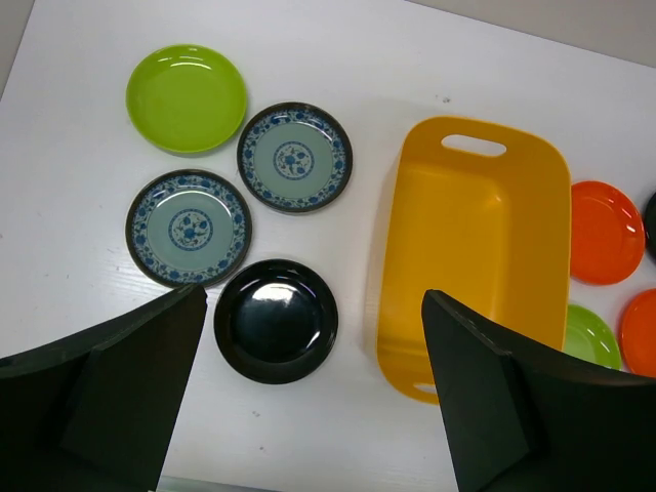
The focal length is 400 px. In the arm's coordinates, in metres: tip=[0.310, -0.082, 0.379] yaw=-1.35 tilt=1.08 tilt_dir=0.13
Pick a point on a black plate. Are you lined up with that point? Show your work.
Black plate: at (277, 310)
Going straight down, the gripper lands at: (277, 316)
Gap right in the image ≈ 0.000 m
Gap up in the image ≈ 0.008 m
Image right, in the arm's axes = (cos(yaw), sin(yaw)) = (cos(-1.35), sin(-1.35)) = (0.219, -0.976)
Image up, in the arm's axes = (-sin(yaw), cos(yaw)) = (0.976, 0.219)
Move = gap right · image right + gap up · image up = 0.000 · (0.219, -0.976) + 0.008 · (0.976, 0.219) = (0.008, 0.002) m
Goal = tip + move = (0.310, -0.082) + (0.008, 0.002) = (0.318, -0.080) m
Distance to move = √(0.008² + 0.002²) = 0.008 m
Lined up (within 0.02 m)? 0.008 < 0.02, so yes
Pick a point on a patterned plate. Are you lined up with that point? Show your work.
Patterned plate: at (188, 228)
Going straight down, the gripper lands at: (277, 316)
Gap right in the image ≈ -0.114 m
Gap up in the image ≈ 0.108 m
Image right, in the arm's axes = (cos(yaw), sin(yaw)) = (cos(-1.35), sin(-1.35)) = (0.219, -0.976)
Image up, in the arm's axes = (-sin(yaw), cos(yaw)) = (0.976, 0.219)
Move = gap right · image right + gap up · image up = -0.114 · (0.219, -0.976) + 0.108 · (0.976, 0.219) = (0.080, 0.135) m
Goal = tip + move = (0.310, -0.082) + (0.080, 0.135) = (0.390, 0.053) m
Distance to move = √(0.080² + 0.135²) = 0.157 m
Lined up (within 0.02 m)? 0.157 ≥ 0.02, so no
